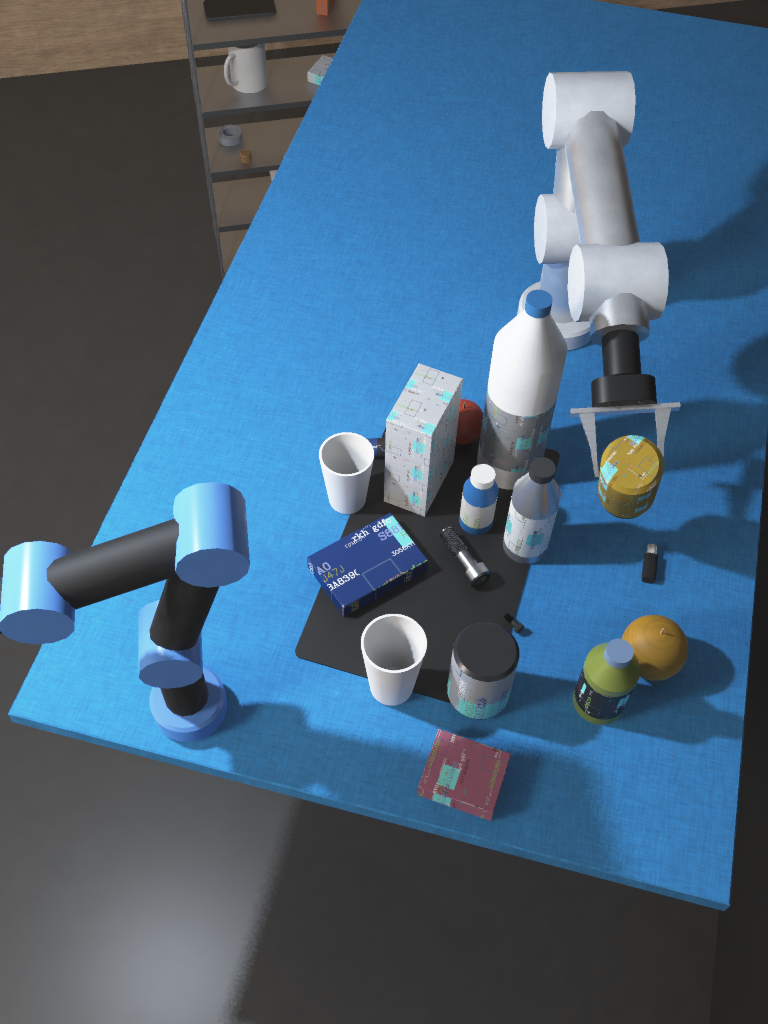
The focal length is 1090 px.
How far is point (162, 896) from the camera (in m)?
2.005
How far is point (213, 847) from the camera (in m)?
2.058
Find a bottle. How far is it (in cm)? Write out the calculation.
Location: (606, 682)
Edges: (582, 671), (632, 691)
Apparent size = √((632 − 582)² + (691 − 671)²) = 54 px
True size ≈ 5.9 cm
Depth = focal length × true size ÷ apparent size = 1090 × 5.9 ÷ 54 = 119.1 cm
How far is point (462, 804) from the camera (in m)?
1.200
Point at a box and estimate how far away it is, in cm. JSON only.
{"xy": [421, 438], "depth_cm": 130.7}
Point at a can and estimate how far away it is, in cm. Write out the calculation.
Location: (482, 670)
Edges: (450, 665), (514, 675)
Apparent size = √((514 − 450)² + (675 − 665)²) = 65 px
True size ≈ 7.2 cm
Depth = focal length × true size ÷ apparent size = 1090 × 7.2 ÷ 65 = 120.7 cm
